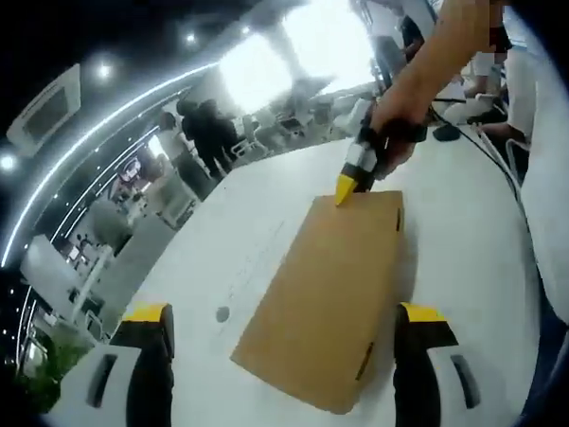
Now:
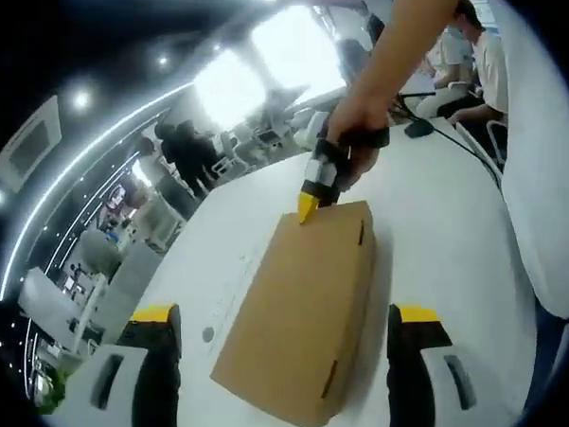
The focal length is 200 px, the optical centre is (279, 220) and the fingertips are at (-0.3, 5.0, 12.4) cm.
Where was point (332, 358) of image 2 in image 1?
[367, 340]
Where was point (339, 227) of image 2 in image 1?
[373, 214]
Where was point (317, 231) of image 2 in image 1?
[353, 215]
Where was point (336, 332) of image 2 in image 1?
[372, 314]
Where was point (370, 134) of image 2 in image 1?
[411, 128]
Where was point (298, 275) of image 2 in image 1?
[334, 256]
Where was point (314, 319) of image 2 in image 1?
[350, 300]
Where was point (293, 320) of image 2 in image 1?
[327, 300]
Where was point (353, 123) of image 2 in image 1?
[394, 115]
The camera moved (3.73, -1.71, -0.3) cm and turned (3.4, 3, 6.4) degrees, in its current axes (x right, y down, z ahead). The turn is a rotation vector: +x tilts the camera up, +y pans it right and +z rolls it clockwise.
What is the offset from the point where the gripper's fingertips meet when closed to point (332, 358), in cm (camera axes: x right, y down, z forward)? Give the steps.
Match in image 1: (367, 340)
Lens distortion: too large to triangulate
Depth ≈ 15.2 cm
Right of the camera ≈ 4.9 cm
Down from the camera ≈ 13.1 cm
Offset = (right, down, depth) − fingertips = (4.9, 13.1, 15.2) − (-0.3, 5.0, 12.4) = (5.2, 8.1, 2.8) cm
Between the fingers? no
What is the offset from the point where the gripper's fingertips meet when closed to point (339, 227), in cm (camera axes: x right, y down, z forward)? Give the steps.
Match in image 1: (373, 214)
Lens distortion: too large to triangulate
Depth ≈ 26.5 cm
Right of the camera ≈ 8.1 cm
Down from the camera ≈ 1.0 cm
Offset = (right, down, depth) − fingertips = (8.1, 1.0, 26.5) − (-0.3, 5.0, 12.4) = (8.4, -4.0, 14.1) cm
Between the fingers? no
